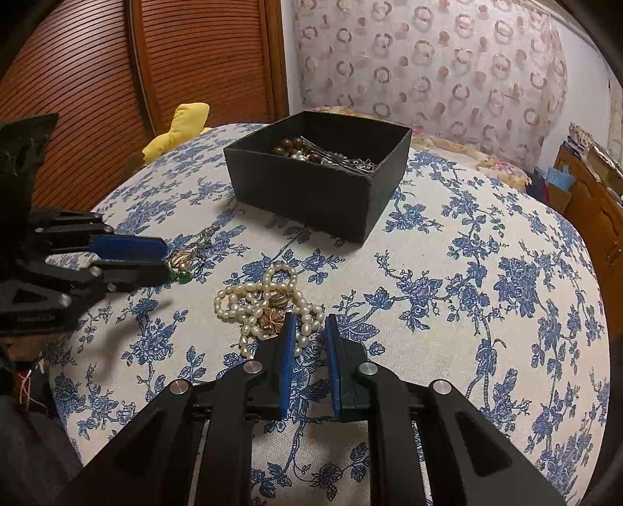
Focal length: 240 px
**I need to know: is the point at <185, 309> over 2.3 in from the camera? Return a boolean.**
true

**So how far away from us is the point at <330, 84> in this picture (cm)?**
I'd estimate 168.8 cm.

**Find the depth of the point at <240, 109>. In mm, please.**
I'd say 974 mm.

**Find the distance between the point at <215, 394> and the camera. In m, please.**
0.062 m from the camera.

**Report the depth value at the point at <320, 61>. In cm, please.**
154.7 cm, roughly.

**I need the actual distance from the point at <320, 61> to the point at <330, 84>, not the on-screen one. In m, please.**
Best guess: 0.252 m.

